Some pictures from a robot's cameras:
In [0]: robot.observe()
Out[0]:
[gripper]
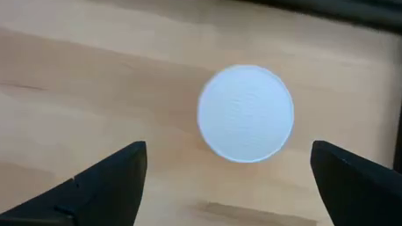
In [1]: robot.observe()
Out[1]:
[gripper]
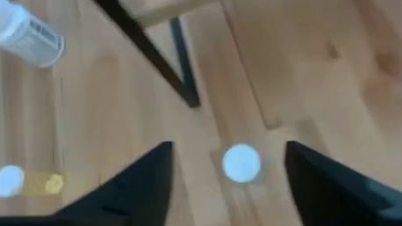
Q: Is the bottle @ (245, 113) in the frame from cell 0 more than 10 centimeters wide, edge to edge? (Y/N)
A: N.
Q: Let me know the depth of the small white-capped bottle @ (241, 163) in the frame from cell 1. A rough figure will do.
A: Somewhere near 20 centimeters.
